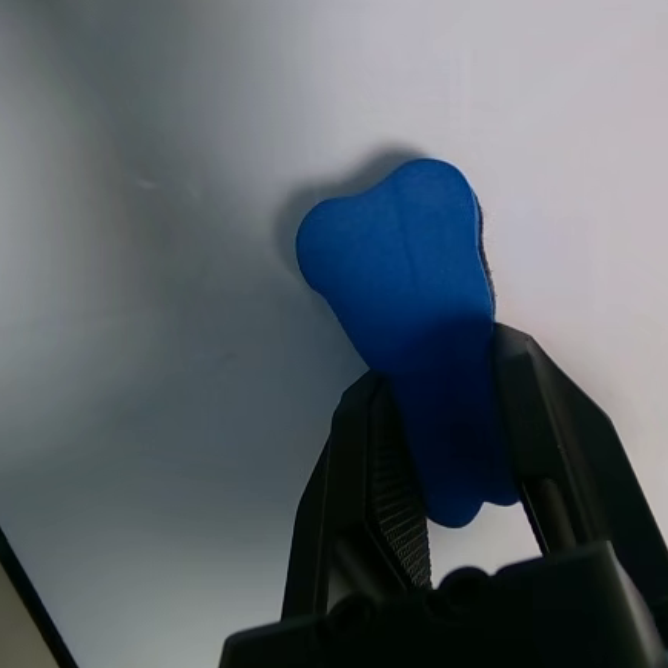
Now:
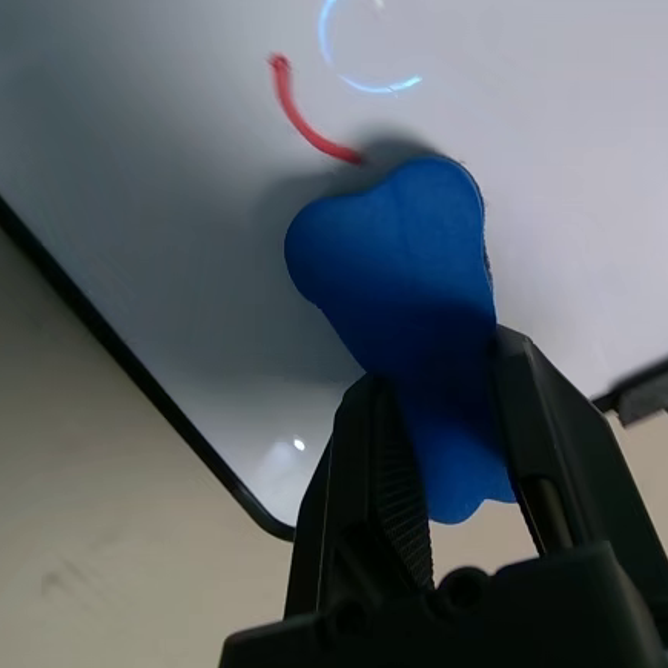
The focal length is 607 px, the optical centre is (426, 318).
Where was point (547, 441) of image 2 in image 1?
on the gripper
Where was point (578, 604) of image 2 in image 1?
on the gripper
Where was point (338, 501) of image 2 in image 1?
on the gripper
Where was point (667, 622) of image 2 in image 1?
on the gripper
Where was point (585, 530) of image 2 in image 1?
on the gripper
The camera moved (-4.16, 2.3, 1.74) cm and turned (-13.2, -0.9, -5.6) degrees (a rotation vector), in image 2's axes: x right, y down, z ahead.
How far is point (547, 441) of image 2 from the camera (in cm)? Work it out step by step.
Match in image 1: it moves with the camera, so can't triangulate
Estimated depth ~ 8.9 cm
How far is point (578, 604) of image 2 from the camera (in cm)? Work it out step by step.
Match in image 1: it moves with the camera, so can't triangulate
Estimated depth ~ 6.0 cm
